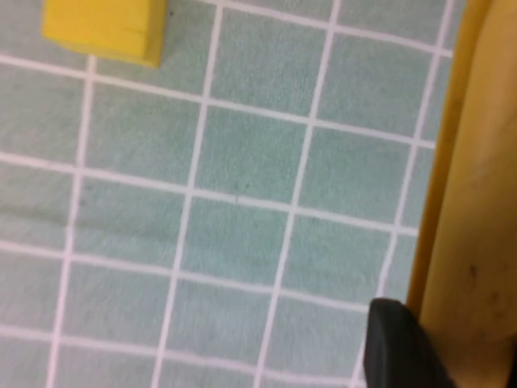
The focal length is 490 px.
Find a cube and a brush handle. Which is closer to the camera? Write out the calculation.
Cube: pixel (101, 29), depth ≈ 17.3 cm
Brush handle: pixel (476, 203), depth ≈ 10.4 cm
Depths: 10.4 < 17.3
Answer: brush handle
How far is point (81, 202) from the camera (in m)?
0.217
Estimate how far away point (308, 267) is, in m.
0.230
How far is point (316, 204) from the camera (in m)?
0.227
